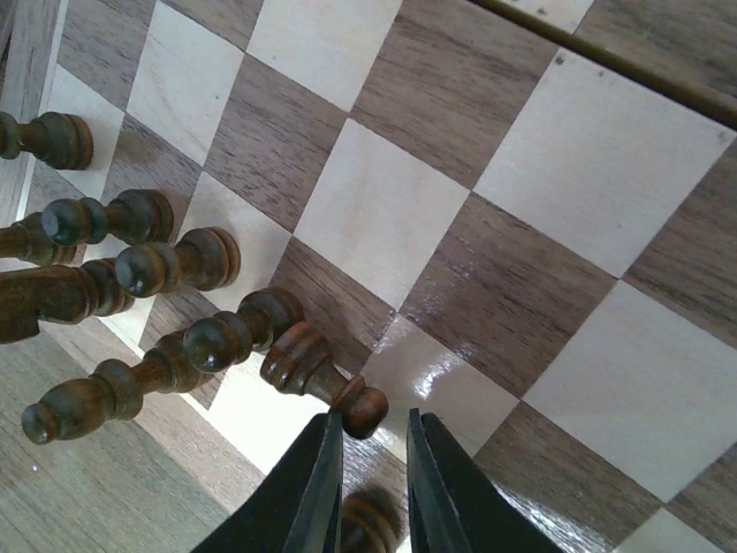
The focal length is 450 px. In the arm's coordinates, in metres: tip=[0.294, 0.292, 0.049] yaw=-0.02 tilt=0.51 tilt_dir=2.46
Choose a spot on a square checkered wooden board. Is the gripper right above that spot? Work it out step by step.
Square checkered wooden board: at (500, 224)
Going straight down, the gripper lands at: (373, 438)
Gap right in the image ~ 0.023 m
Gap up in the image ~ 0.045 m
Image right, in the arm's axes = (cos(yaw), sin(yaw)) = (cos(-0.02), sin(-0.02)) = (1.000, -0.020)
Image up, in the arm's axes = (-sin(yaw), cos(yaw)) = (0.020, 1.000)
Move = gap right * image right + gap up * image up = 0.023 * (1.000, -0.020) + 0.045 * (0.020, 1.000) = (0.024, 0.045) m
Target = tip + move = (0.294, 0.292) + (0.024, 0.045) = (0.318, 0.337) m
Length of the move = sqrt(0.024**2 + 0.045**2) = 0.051 m
Lined up (within 0.02 m)? 0.051 >= 0.02, so no
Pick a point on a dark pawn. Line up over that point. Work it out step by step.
Dark pawn: at (58, 137)
Going straight down, the gripper lands at: (373, 438)
Gap right in the image ~ -0.092 m
Gap up in the image ~ 0.068 m
Image right, in the arm's axes = (cos(yaw), sin(yaw)) = (cos(-0.02), sin(-0.02)) = (1.000, -0.020)
Image up, in the arm's axes = (-sin(yaw), cos(yaw)) = (0.020, 1.000)
Move = gap right * image right + gap up * image up = -0.092 * (1.000, -0.020) + 0.068 * (0.020, 1.000) = (-0.091, 0.070) m
Target = tip + move = (0.294, 0.292) + (-0.091, 0.070) = (0.203, 0.362) m
Length of the move = sqrt((-0.091)**2 + 0.070**2) = 0.115 m
Already lined up (within 0.02 m)? 0.115 >= 0.02, so no
